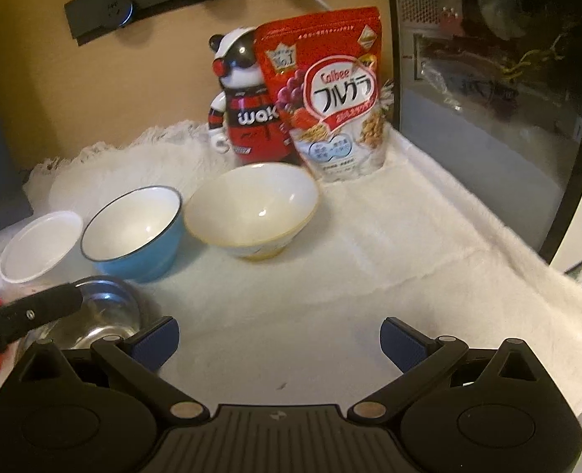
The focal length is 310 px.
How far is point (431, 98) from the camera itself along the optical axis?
1.295 feet

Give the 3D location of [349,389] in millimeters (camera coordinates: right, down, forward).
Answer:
(49, 126, 232)

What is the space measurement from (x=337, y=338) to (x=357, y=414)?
0.226 metres

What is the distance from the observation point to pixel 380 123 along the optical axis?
44.9cm

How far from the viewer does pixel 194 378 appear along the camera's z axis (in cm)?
25.7

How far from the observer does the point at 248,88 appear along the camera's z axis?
37.5cm

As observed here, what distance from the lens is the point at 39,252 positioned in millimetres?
364

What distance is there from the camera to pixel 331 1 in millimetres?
415

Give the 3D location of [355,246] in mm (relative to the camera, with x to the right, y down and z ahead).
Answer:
(76, 11, 358)

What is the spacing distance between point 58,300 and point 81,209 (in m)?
0.372

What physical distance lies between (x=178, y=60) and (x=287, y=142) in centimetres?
23.5

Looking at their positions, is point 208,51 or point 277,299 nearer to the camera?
point 277,299

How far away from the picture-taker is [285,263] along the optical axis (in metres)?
0.354

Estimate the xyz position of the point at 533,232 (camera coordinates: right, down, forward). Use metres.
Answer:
(0.253, -0.005, 0.252)

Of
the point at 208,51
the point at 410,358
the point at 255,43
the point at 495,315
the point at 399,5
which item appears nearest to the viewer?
the point at 410,358

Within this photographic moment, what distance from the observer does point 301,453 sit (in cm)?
4.4

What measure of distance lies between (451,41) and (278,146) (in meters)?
0.288

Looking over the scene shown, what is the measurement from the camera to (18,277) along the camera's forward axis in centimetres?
29.9

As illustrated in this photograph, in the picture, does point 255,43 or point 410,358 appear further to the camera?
point 255,43

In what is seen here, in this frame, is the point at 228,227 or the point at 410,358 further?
the point at 228,227

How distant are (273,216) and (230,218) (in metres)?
0.055

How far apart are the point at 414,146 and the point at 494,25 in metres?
0.240

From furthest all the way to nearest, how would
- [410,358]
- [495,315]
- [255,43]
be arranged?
[255,43], [495,315], [410,358]
